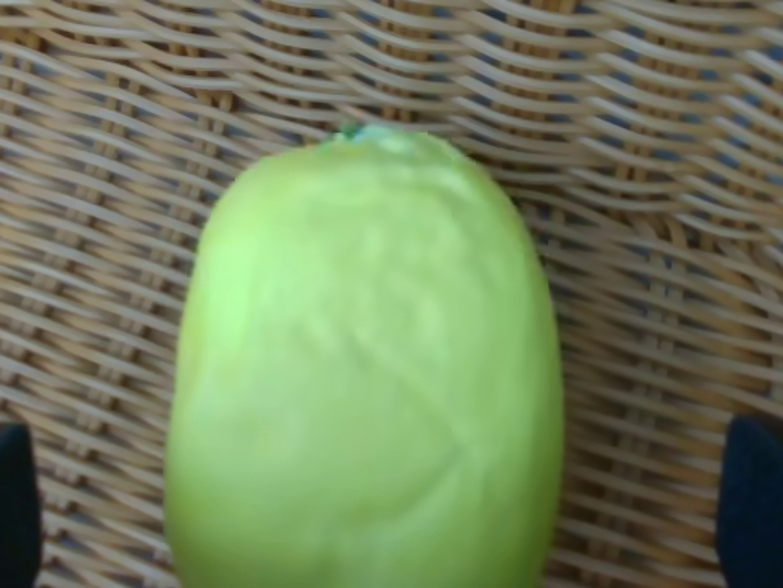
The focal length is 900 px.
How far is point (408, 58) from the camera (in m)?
0.172
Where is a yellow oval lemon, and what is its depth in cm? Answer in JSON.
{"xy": [368, 382], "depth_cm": 12.5}
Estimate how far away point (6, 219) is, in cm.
19.4
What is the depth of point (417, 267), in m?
0.131
